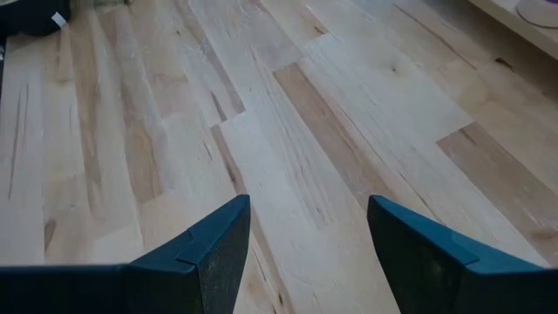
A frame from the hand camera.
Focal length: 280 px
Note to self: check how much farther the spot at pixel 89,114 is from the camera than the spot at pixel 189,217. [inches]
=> 3.1
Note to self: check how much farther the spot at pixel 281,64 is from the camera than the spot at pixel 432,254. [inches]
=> 10.0
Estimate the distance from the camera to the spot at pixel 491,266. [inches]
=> 2.2
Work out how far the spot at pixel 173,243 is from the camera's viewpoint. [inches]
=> 2.7
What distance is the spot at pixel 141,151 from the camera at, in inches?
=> 11.4
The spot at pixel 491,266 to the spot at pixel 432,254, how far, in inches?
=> 0.5
